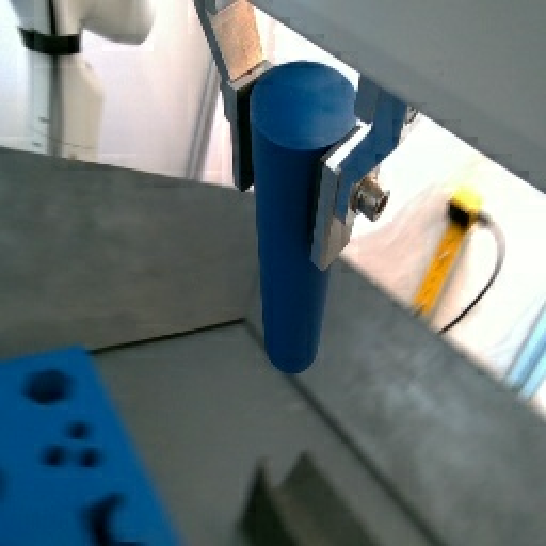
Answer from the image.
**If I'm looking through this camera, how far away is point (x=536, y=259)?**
About 542mm from the camera.

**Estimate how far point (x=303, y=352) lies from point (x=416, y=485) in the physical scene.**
It comes to 378mm.

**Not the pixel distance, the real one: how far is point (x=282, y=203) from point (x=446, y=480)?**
Close to 475mm.

